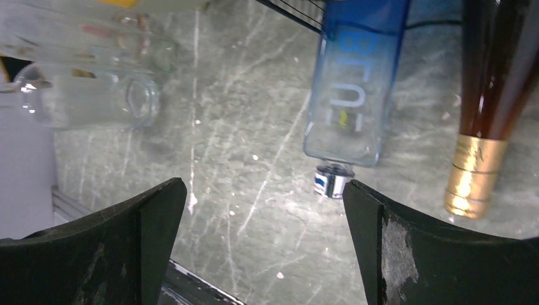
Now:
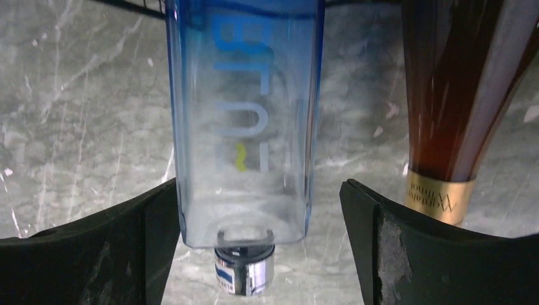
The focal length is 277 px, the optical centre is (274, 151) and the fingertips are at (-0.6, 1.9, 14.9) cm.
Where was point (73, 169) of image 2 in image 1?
[234, 123]
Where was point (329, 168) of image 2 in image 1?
[404, 139]
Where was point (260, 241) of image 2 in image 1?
[346, 162]
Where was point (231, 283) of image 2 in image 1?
[323, 187]
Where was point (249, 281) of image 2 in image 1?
[333, 187]
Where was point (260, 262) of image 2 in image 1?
[343, 177]
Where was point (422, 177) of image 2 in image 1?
[466, 136]
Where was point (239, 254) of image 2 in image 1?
[332, 169]
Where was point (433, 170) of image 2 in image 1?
[475, 131]
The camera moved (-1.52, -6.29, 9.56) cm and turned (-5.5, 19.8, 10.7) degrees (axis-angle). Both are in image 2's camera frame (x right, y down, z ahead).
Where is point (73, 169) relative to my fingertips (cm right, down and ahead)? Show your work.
Same point in image 1: (234, 123)
Lens distortion: small
Corrected for the turn = (234, 123) rotated by (5.5, -19.8, -10.7) degrees = (118, 109)
Parallax in y = 109 - 169 = -60 px
Pixels from centre = 109 - 151 = -42 px
Depth = (focal length · move down - pixels from centre · move ahead) / parallax = (277 · (-6.29) - (-42) · 9.56) / (-60) = (-1742.33 - (-401.52)) / (-60) = -1340.81 / (-60) = 22.3 cm
Right of the camera ≈ -16.4 cm
Down from the camera ≈ 1.5 cm
From the fingertips = (right, down, depth) - fingertips = (-16.4, 1.5, 22.3) - (-0.6, 1.9, 14.9) = (-15.8, -0.4, 7.4) cm
Would closing now pinch that exact spot? no
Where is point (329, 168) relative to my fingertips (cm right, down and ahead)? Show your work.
Same point in image 1: (404, 139)
Lens distortion: small
Corrected for the turn = (404, 139) rotated by (5.5, -19.8, -10.7) degrees = (295, 101)
Parallax in y = 101 - 168 = -67 px
Pixels from centre = 101 - 151 = -50 px
Depth = (focal length · move down - pixels from centre · move ahead) / parallax = (277 · (-6.29) - (-50) · 9.56) / (-67) = (-1742.33 - (-478)) / (-67) = -1264.33 / (-67) = 18.9 cm
Right of the camera = (x - centre x) · depth / focal length = (329 - 274) · 18.9 / 277 = 3.8 cm
Down from the camera = (y - centre y) · depth / focal length = (168 - 151) · 18.9 / 277 = 1.2 cm
From the fingertips = (right, down, depth) - fingertips = (3.8, 1.2, 18.9) - (-0.6, 1.9, 14.9) = (4.4, -0.7, 4.0) cm
Would closing now pinch that exact spot? no
